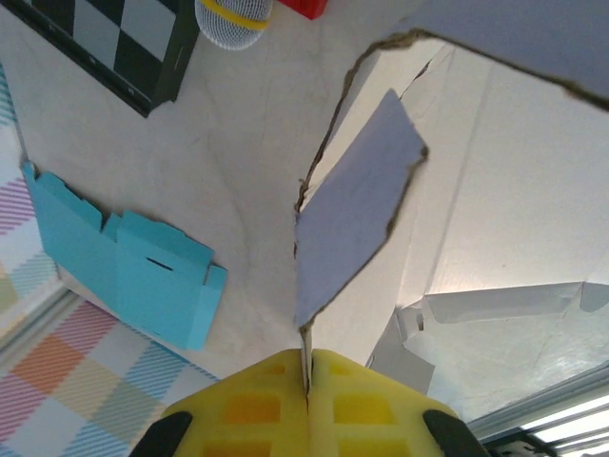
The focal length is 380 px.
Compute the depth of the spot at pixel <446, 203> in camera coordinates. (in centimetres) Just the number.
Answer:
28.4
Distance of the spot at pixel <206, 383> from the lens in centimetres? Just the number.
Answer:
77.7
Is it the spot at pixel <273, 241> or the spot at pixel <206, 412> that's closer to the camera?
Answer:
spot at pixel <206, 412>
